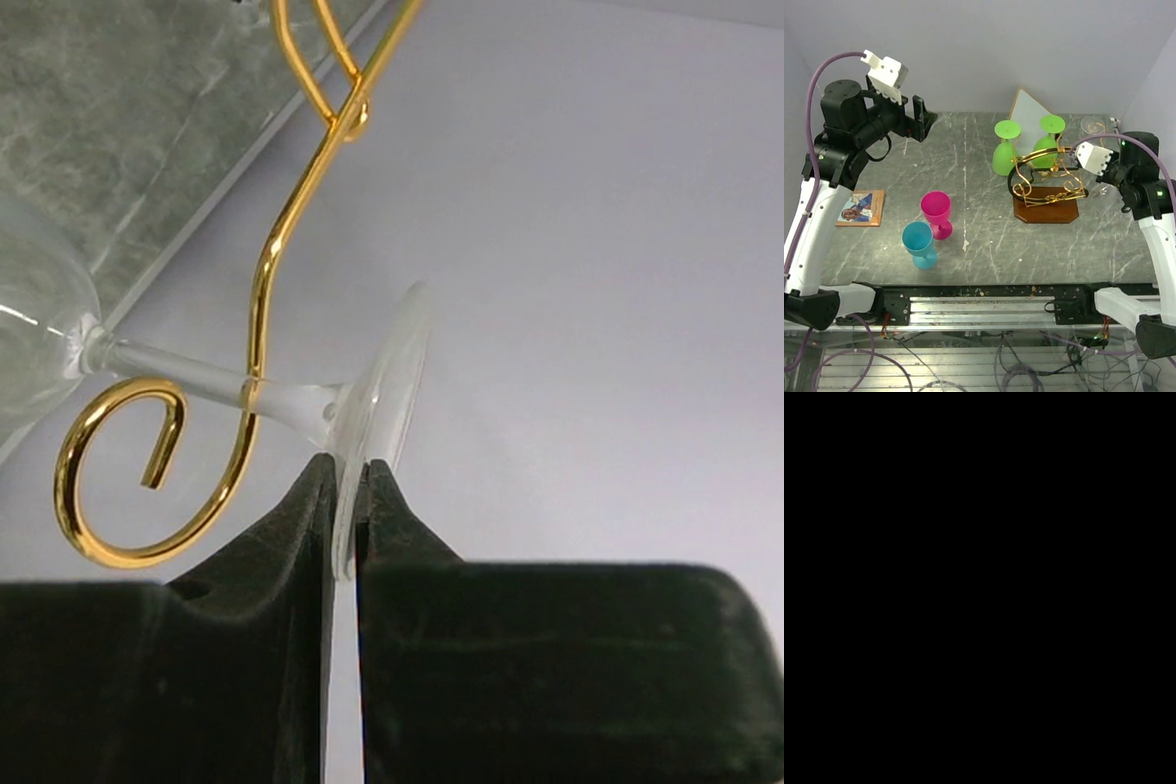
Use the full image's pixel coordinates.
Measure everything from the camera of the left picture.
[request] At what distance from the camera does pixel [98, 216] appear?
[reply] 0.411 metres
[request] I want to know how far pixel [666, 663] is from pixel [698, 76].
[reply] 0.556 metres
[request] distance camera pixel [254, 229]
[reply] 0.508 metres
